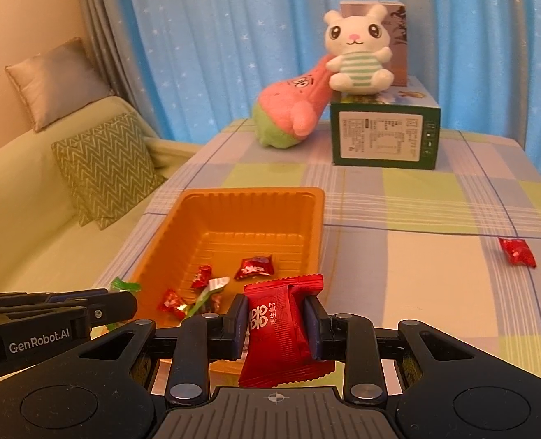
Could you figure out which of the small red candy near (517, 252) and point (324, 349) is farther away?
the small red candy near (517, 252)

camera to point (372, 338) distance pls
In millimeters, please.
Looks like 79mm.

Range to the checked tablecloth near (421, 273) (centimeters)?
Maybe 35.7cm.

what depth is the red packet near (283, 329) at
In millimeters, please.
I'd estimate 116mm.

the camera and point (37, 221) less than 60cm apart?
Nope

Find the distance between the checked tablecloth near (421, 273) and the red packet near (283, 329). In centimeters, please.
It comes to 30.6cm.

